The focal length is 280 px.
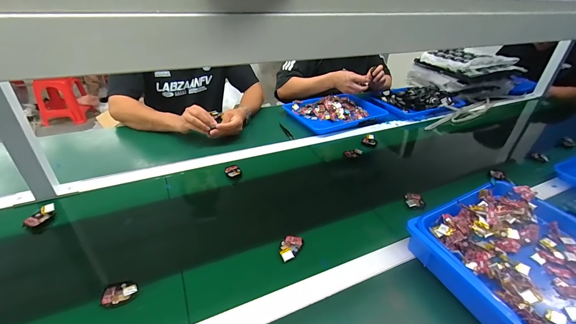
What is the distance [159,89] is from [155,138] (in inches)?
8.85

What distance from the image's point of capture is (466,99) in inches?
47.56

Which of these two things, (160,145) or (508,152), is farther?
(508,152)

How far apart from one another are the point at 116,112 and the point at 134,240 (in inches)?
16.53

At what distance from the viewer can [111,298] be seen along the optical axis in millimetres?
428

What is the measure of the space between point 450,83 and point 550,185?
0.58 meters

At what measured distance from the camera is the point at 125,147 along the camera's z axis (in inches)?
33.66

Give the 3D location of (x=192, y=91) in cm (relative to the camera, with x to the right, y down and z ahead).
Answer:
(-35.6, -26.3, 104.9)

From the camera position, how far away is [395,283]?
0.47 metres

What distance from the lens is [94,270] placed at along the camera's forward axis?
2.538ft

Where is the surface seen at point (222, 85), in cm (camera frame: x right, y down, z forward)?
(-25.6, -29.9, 110.2)

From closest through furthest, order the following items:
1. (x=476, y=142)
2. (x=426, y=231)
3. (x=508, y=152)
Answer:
1. (x=426, y=231)
2. (x=508, y=152)
3. (x=476, y=142)

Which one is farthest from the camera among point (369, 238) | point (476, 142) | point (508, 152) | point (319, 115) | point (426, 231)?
point (476, 142)

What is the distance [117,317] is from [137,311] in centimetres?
2.6

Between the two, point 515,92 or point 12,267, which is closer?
point 12,267

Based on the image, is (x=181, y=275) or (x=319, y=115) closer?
(x=181, y=275)

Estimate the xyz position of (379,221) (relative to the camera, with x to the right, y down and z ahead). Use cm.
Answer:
(19.6, 12.8, 61.0)

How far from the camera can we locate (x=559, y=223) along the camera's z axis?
50.0 centimetres

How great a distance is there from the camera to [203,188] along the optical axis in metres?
1.25

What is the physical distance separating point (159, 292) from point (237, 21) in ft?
3.35

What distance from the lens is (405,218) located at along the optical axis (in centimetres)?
60.5

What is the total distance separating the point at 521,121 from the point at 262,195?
4.620 ft

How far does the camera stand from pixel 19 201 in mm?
607
